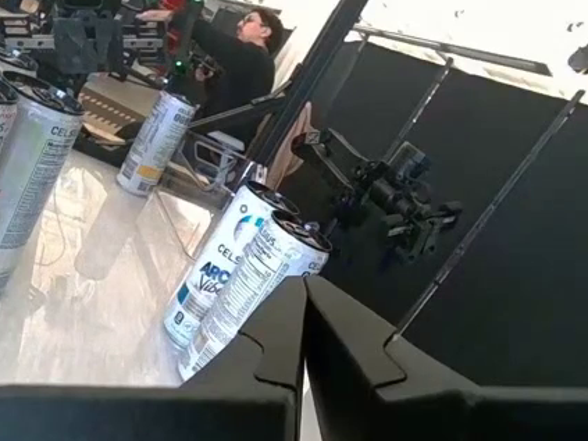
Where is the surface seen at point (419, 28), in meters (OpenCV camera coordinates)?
(0.987, -1.523, 3.621)

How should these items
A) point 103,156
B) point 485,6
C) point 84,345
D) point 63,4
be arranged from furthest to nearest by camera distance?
point 485,6 → point 103,156 → point 63,4 → point 84,345

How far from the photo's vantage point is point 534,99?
2.08m

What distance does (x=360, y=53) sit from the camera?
318.6 cm

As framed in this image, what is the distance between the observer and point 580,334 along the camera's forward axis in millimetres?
1619

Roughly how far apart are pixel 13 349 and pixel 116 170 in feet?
1.50

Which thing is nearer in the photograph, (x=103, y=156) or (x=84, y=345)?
(x=84, y=345)

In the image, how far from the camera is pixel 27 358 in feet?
0.96

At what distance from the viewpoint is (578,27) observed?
3065 mm

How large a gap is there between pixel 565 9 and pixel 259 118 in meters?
3.20

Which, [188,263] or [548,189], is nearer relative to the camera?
[188,263]

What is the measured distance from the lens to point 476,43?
3.40 meters

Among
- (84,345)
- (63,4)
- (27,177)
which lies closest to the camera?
(27,177)

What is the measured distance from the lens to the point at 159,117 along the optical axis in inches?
25.38

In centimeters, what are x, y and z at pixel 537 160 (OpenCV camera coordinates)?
(102.1, -25.2, 195.1)

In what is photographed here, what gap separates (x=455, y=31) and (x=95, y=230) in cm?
360.5

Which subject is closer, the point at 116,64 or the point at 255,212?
the point at 255,212

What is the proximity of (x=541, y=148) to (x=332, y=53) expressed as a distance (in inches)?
60.97

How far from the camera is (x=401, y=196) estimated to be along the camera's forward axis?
885 mm

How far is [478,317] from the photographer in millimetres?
1884

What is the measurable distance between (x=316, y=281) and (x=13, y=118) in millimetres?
236

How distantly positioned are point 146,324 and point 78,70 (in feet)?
0.97

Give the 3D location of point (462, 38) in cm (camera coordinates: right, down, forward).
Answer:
(126.0, -137.0, 344.8)
